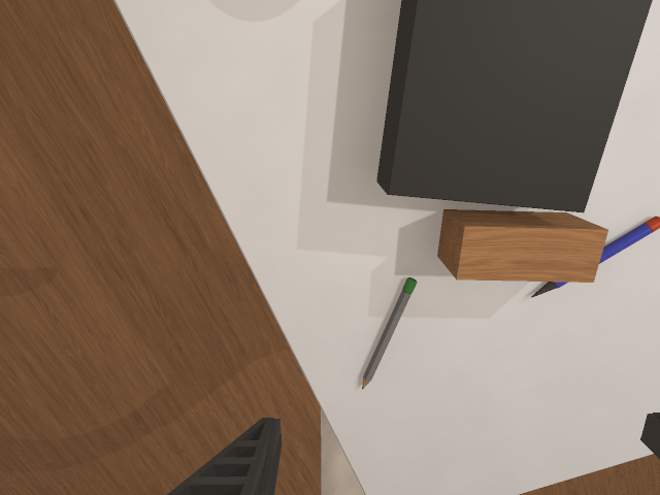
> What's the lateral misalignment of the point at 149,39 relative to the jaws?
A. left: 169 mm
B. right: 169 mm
A. left: 169 mm
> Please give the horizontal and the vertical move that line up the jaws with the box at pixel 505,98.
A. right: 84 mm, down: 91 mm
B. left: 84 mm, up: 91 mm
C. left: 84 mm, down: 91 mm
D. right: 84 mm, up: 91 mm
D. right: 84 mm, up: 91 mm
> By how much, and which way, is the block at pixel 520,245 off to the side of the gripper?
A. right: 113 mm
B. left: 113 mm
A. right: 113 mm
